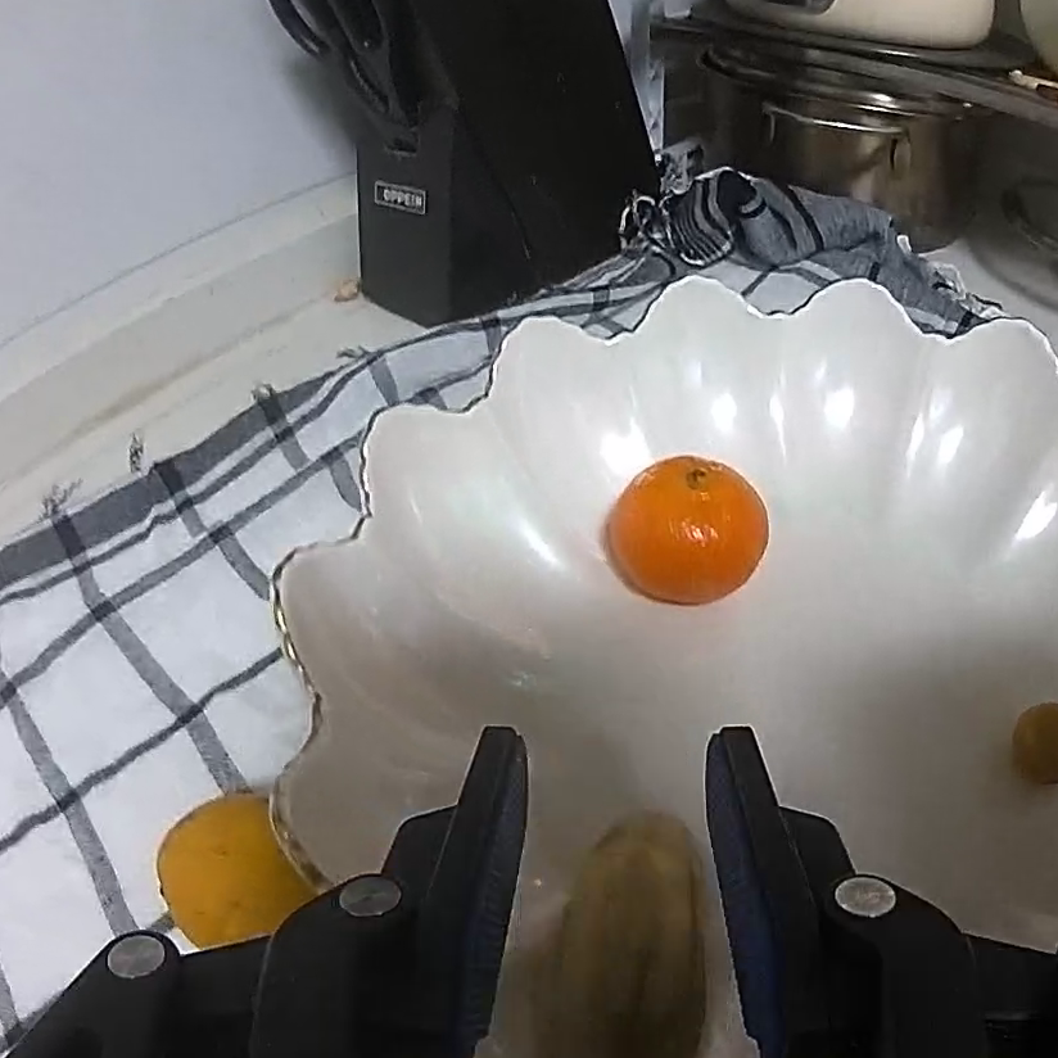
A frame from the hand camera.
Is the tangerine over 8 centimetres wide? Write 1 for yes and 0 for no.
0

The little olive-coloured fruit at (x=1049, y=740) is fixed in place; which horizontal direction should the tangerine be shifted to reach it?
right

To get to the bowl at (x=946, y=397) in this view, which way must the tangerine slide, left or right?
right

Which vertical direction in the frame gets the bowl at (x=946, y=397) over to the little olive-coloured fruit at (x=1049, y=740)?
down

